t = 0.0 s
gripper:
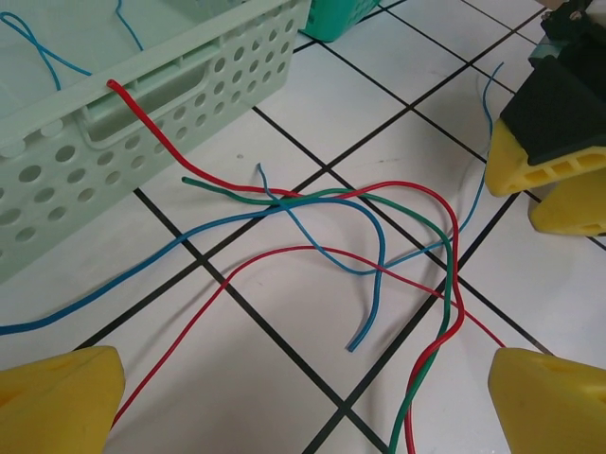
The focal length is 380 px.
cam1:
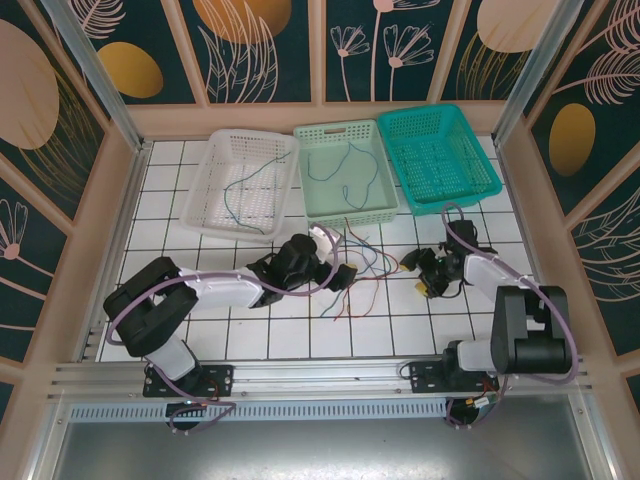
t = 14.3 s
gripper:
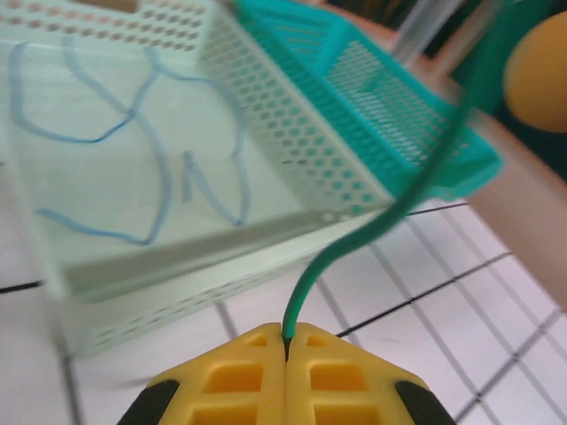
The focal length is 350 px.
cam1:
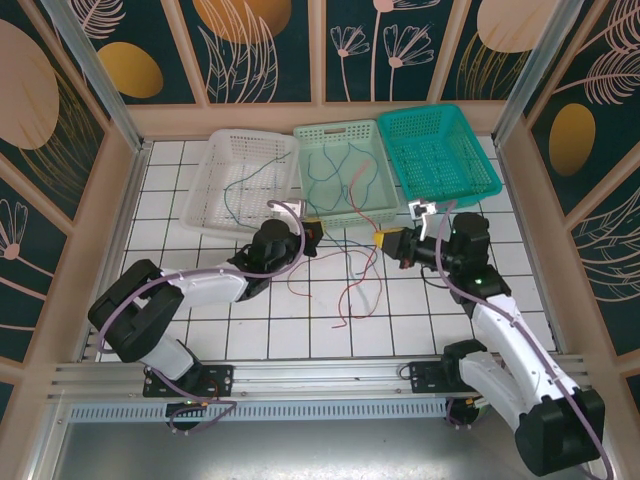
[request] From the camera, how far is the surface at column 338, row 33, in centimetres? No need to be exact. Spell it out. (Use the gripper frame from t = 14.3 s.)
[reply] Fifty-seven centimetres.
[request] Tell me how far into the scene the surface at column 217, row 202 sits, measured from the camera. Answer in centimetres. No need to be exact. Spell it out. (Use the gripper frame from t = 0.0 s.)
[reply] Twenty-one centimetres.
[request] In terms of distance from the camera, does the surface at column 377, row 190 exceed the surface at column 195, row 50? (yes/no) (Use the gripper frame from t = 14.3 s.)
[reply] No.
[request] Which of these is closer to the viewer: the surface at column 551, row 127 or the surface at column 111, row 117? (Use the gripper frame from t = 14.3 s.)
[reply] The surface at column 111, row 117.
